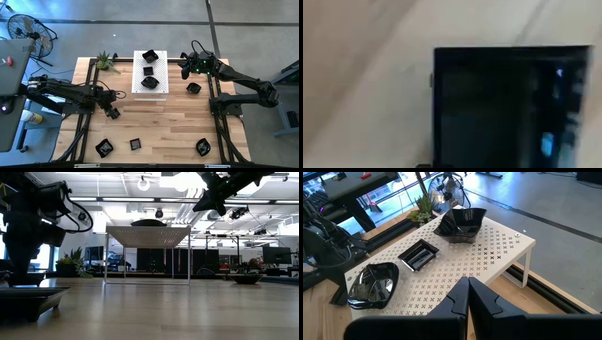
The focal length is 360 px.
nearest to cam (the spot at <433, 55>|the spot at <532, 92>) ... The spot at <433, 55>
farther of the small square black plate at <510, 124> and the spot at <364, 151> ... The small square black plate at <510, 124>
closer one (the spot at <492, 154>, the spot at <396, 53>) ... The spot at <396, 53>
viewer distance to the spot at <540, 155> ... 144 mm
